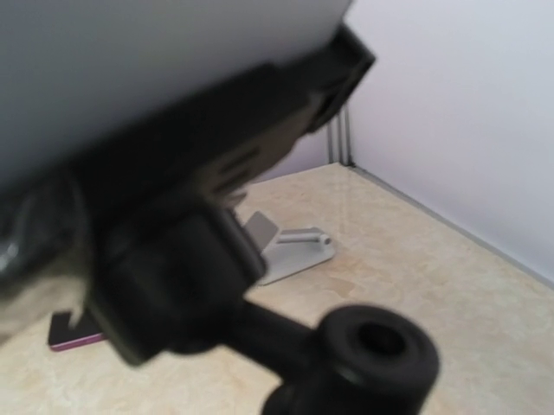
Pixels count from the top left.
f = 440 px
[request] Range to pixel (251, 97)?
[1] 0.073 m [2] 0.036 m
[reply] 1
[request] What's the 3D distance pixel (531, 320) to pixel (300, 162)?
[1] 0.539 m [2] 0.833 m
[reply] 1
[request] How far off is pixel (133, 392) from pixel (251, 97)?
[1] 0.372 m [2] 0.752 m
[reply] 1
[request] What's the depth of pixel (300, 162) in this frame?
[1] 0.852 m [2] 0.200 m [3] 0.412 m
[reply] 1
